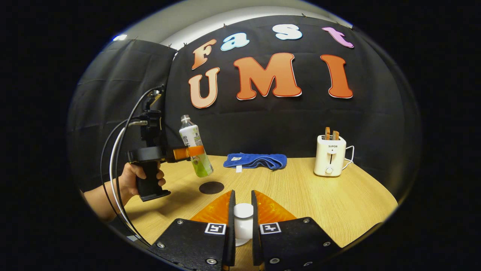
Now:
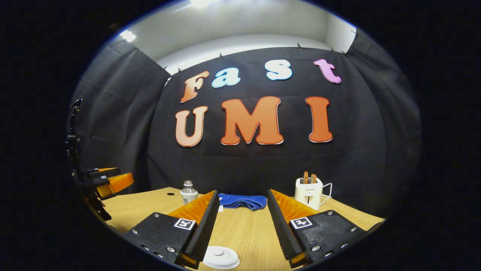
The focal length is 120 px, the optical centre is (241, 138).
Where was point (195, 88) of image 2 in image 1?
[204, 54]
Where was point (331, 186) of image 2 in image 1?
[353, 149]
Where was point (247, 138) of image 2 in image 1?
[264, 91]
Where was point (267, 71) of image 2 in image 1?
[276, 33]
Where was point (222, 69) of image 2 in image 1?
[229, 35]
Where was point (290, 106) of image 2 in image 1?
[305, 62]
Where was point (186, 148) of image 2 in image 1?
[203, 110]
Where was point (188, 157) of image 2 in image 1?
[205, 118]
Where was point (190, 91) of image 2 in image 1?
[200, 58]
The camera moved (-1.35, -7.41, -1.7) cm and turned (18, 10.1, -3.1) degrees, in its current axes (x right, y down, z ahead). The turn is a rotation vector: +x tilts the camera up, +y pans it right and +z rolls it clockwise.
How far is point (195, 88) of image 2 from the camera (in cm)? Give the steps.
Same point in image 1: (204, 54)
Lens distortion: too large to triangulate
Estimated depth ≈ 90.2 cm
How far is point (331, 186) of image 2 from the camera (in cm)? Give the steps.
Same point in image 1: (353, 149)
Lens distortion: too large to triangulate
Estimated depth ≈ 49.1 cm
